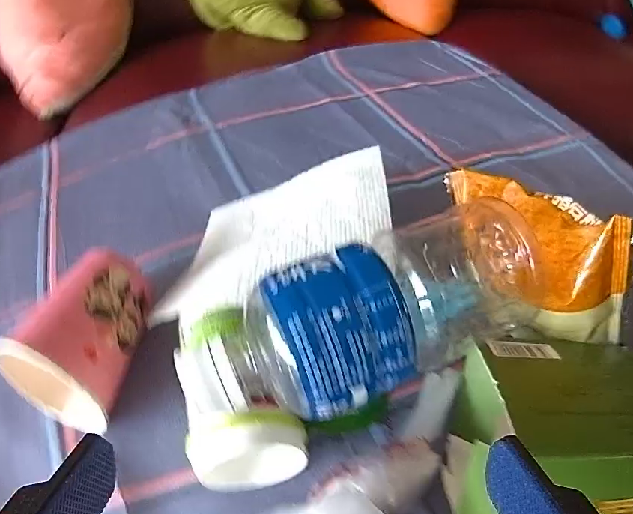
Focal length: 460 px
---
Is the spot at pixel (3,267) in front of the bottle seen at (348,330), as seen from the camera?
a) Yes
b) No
b
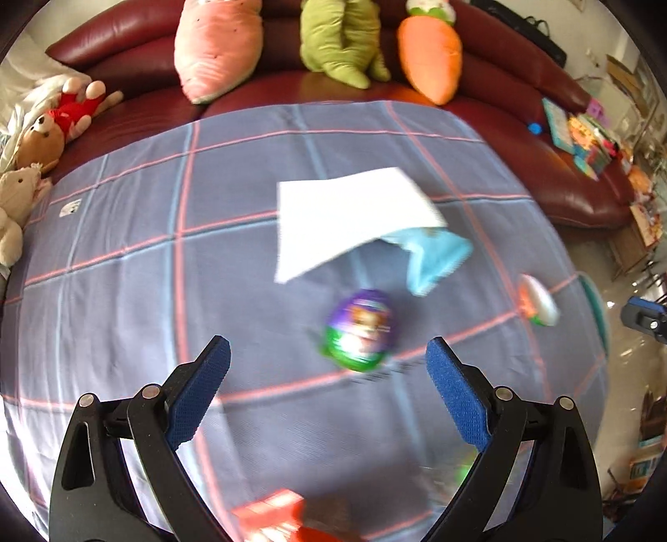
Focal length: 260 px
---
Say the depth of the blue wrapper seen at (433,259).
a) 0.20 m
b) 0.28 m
a
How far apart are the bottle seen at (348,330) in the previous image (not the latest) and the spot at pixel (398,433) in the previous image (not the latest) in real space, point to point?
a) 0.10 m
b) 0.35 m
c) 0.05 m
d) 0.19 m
a
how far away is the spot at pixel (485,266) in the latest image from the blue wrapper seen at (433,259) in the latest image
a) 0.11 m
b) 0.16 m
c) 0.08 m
a
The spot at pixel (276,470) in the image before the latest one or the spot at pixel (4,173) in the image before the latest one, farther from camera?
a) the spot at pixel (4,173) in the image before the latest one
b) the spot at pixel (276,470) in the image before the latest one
a
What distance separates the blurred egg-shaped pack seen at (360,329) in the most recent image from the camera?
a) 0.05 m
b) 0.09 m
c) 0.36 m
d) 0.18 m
d
